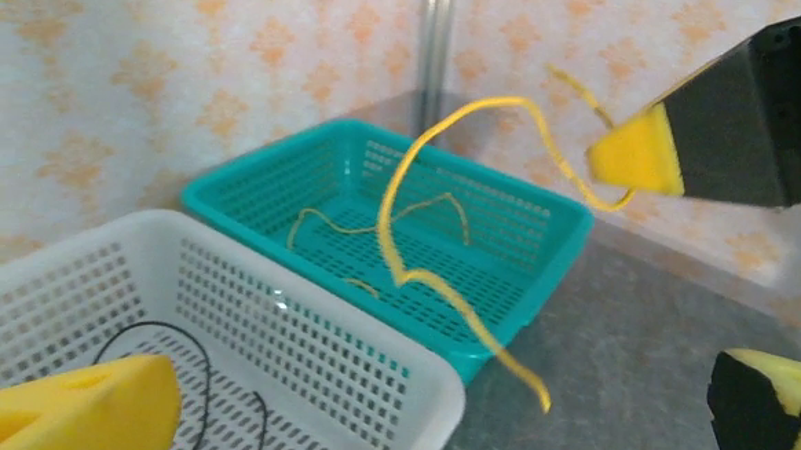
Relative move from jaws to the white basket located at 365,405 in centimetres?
Left: 5.5 centimetres, down: 25.4 centimetres, forward: 21.8 centimetres
